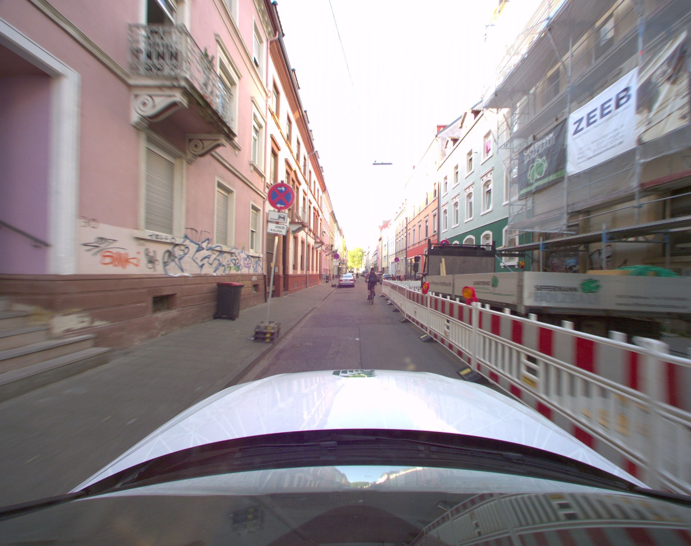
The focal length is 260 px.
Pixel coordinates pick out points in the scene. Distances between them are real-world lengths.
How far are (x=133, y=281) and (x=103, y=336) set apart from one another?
100cm

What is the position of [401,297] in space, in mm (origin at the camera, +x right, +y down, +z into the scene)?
(1837, 918, 9375)

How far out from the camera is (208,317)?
273 inches

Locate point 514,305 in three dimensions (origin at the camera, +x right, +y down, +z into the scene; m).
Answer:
(2.62, 0.54, 4.14)

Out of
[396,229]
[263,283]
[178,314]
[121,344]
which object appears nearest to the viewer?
[121,344]

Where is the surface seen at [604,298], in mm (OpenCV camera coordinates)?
(3889, 410, 3950)

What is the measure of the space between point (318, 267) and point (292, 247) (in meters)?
12.7

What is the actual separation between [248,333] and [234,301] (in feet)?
6.55

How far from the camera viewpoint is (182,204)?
19.6 feet

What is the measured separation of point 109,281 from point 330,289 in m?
18.7

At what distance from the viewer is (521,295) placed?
13.0 feet

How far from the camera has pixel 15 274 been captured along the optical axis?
141 inches

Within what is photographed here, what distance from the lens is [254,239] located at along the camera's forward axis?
11.0 m

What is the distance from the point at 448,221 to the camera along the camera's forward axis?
21.7 m

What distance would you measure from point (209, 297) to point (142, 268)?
7.80 ft

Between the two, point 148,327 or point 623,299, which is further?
point 148,327

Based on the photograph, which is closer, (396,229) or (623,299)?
(623,299)

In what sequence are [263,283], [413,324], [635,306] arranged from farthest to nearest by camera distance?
[263,283]
[413,324]
[635,306]

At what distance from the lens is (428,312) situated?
596 cm

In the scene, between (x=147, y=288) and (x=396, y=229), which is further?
(x=396, y=229)

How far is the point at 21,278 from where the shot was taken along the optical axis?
138 inches

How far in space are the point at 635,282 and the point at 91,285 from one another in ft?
27.0

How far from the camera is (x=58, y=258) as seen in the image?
3553 millimetres
